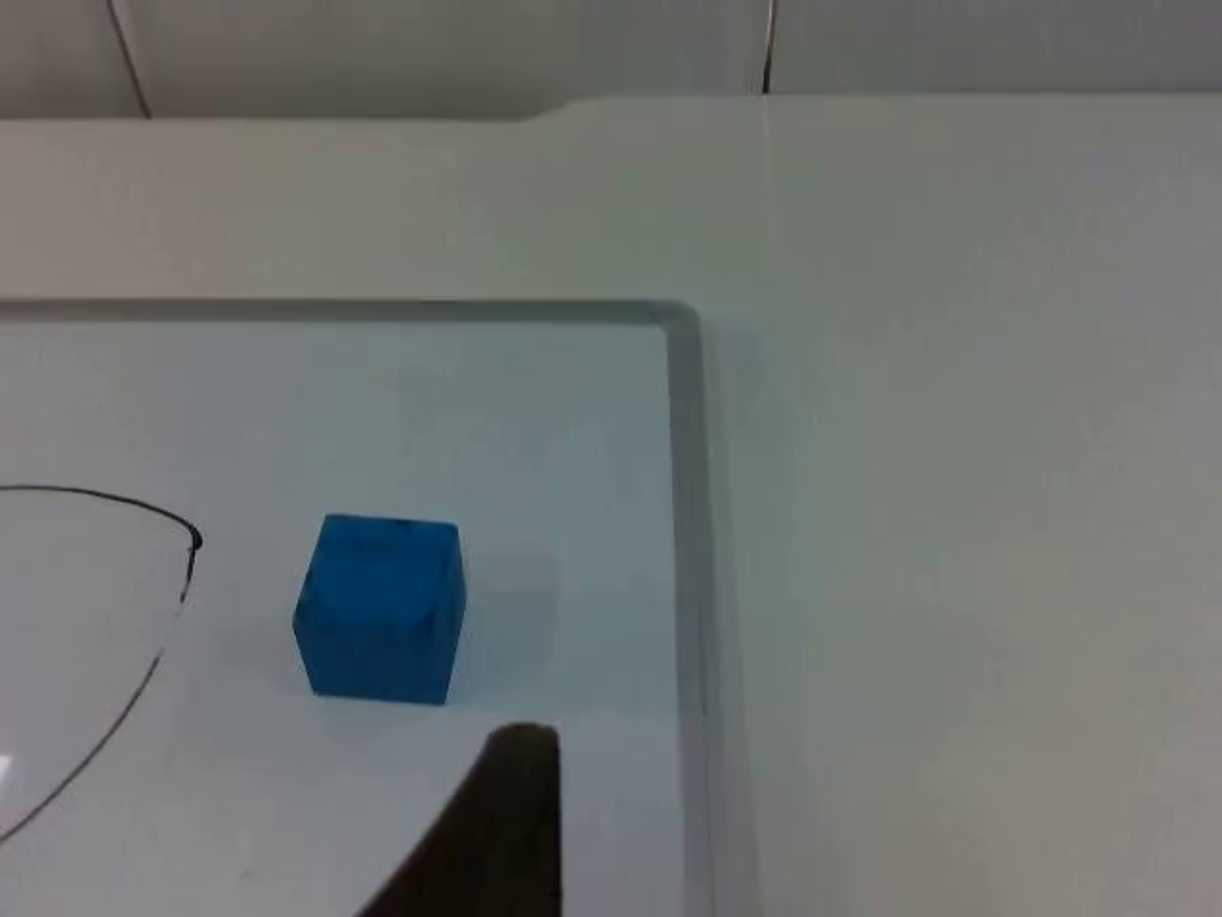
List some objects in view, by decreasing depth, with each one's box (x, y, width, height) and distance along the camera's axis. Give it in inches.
whiteboard: [0, 311, 701, 606], 16.5 in
blue cube: [294, 514, 172, 191], 16.1 in

